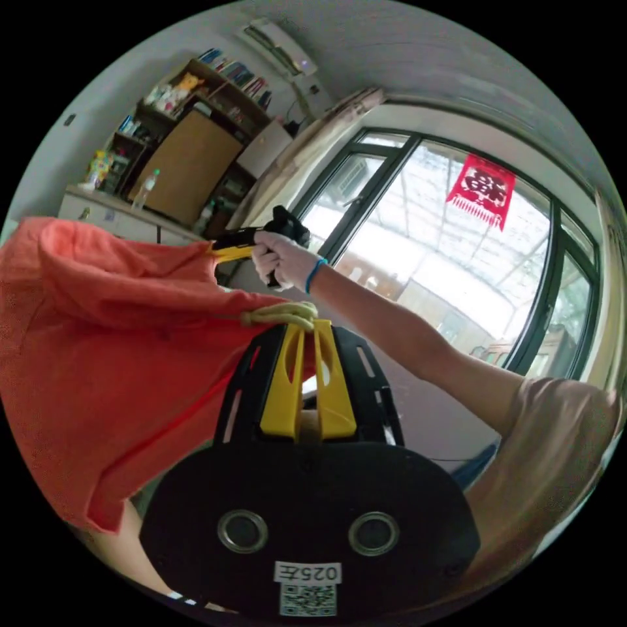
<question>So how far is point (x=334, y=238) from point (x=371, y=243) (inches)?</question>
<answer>roughly 10.9 inches</answer>
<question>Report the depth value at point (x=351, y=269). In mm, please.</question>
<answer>roughly 1284 millimetres</answer>
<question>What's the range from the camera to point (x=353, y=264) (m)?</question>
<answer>roughly 1.276 metres</answer>
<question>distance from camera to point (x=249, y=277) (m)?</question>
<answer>roughly 1.235 metres</answer>
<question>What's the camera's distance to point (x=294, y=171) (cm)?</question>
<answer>roughly 93.3 centimetres</answer>
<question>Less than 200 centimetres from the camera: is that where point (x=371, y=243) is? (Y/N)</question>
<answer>Y</answer>
